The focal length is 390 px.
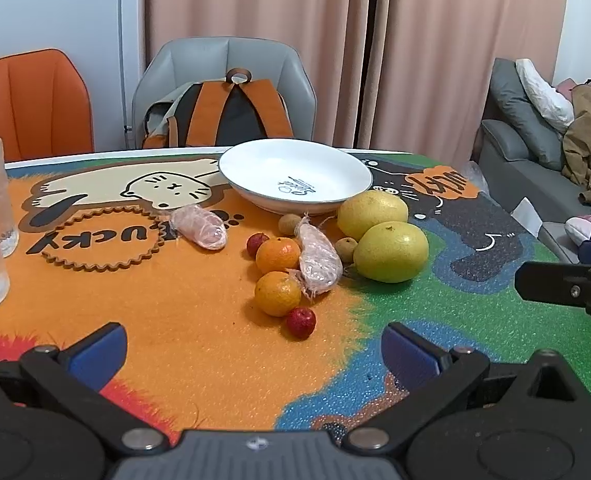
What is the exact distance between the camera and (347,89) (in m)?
1.744

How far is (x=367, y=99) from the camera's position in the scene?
5.894ft

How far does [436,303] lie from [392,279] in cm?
5.5

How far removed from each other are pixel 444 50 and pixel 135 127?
1626mm

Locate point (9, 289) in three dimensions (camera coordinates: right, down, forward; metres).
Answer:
(-0.287, 0.052, 0.310)

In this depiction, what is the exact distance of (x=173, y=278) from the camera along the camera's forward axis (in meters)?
0.365

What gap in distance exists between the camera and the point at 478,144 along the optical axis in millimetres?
2170

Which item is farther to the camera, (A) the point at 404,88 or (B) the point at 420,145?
(B) the point at 420,145

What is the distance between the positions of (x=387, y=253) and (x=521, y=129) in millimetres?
2083

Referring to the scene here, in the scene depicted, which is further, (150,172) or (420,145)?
(420,145)

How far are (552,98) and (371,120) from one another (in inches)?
45.16

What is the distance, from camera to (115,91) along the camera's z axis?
106.4 centimetres

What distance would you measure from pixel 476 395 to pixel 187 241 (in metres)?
0.374

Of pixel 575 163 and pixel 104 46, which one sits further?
pixel 575 163

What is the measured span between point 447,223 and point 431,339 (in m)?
0.236

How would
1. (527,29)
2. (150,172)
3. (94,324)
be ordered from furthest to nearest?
(527,29), (150,172), (94,324)

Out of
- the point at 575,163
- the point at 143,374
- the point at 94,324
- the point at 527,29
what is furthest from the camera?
the point at 527,29

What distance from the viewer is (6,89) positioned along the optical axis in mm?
833

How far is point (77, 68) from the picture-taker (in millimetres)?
978

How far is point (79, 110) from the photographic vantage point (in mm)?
942

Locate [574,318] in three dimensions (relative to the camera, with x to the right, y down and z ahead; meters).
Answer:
(0.342, 0.096, 0.373)

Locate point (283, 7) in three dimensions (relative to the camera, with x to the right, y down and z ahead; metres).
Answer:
(-0.032, -1.010, 1.465)

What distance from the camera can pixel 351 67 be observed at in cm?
168.1
